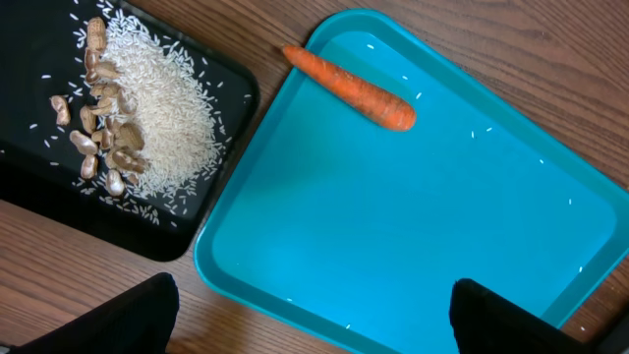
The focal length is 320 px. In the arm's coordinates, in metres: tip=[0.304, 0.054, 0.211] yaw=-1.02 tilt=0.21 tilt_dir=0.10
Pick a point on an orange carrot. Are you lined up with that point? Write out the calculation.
Orange carrot: at (385, 108)
Spot straight below the gripper: (293, 154)
Offset right in the picture ≈ 0.077 m
Offset up in the picture ≈ 0.044 m
Picture right, in the arm's axes = (cos(yaw), sin(yaw)) = (cos(-1.02), sin(-1.02)) = (0.523, -0.852)
Picture up, in the arm's axes = (-sin(yaw), cos(yaw)) = (0.852, 0.523)
Move = offset right · picture right + offset up · picture up = 0.077 · (0.523, -0.852) + 0.044 · (0.852, 0.523) = (0.078, -0.043) m
New position = tip + move = (0.304, 0.054) + (0.078, -0.043) = (0.382, 0.011) m
Length of the move = √(0.078² + (-0.043)²) = 0.089 m
Lined up (within 0.02 m)? 0.089 ≥ 0.02, so no
